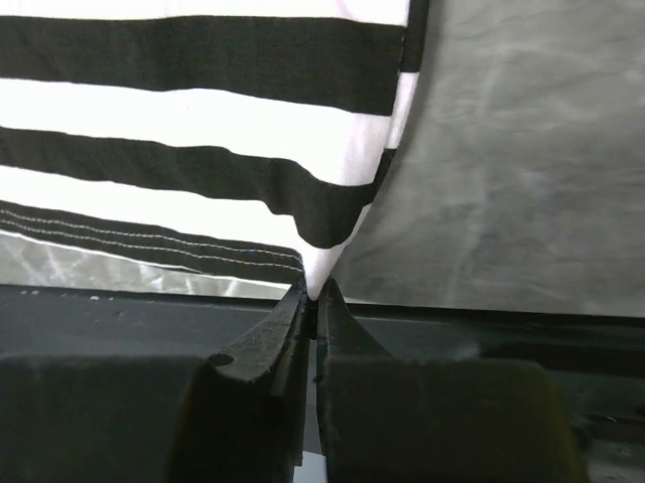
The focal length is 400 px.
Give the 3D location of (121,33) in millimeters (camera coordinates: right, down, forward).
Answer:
(-61, -61, 115)

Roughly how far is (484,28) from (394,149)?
3.5 centimetres

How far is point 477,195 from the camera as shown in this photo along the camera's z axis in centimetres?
11.2

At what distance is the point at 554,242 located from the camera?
11.3 centimetres

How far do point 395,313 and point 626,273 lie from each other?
0.073m

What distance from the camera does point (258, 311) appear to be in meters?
0.175

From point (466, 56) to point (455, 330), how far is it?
0.305ft

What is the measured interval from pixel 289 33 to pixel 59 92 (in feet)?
0.300

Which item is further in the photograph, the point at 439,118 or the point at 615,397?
the point at 615,397

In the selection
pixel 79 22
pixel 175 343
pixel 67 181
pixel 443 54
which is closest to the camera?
pixel 443 54

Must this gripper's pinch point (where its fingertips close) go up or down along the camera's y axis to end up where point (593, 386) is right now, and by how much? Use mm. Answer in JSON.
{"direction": "down", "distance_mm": 30}

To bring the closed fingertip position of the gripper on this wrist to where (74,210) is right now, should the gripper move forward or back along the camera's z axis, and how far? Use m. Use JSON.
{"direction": "forward", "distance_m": 0.022}

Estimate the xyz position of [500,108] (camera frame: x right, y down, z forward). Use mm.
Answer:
(42, -32, 97)

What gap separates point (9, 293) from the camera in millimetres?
248

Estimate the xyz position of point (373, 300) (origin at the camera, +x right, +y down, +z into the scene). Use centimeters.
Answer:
(1.6, 2.3, 14.9)

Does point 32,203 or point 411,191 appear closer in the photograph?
point 411,191

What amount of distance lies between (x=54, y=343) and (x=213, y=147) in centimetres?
22.7

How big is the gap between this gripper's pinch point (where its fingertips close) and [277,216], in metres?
0.032

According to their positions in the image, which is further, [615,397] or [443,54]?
[615,397]

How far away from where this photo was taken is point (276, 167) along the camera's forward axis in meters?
0.122

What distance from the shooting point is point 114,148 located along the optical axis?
14.2cm

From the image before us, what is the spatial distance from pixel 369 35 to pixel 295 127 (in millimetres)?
32

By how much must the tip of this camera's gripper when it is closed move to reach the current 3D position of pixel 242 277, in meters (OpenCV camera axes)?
(-0.031, -0.003, 0.015)

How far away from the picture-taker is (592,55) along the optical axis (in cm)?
8.5

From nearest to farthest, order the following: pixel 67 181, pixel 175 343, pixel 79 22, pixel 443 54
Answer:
pixel 443 54, pixel 79 22, pixel 67 181, pixel 175 343

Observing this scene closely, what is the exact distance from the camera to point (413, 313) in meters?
0.146

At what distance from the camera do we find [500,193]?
0.109 metres
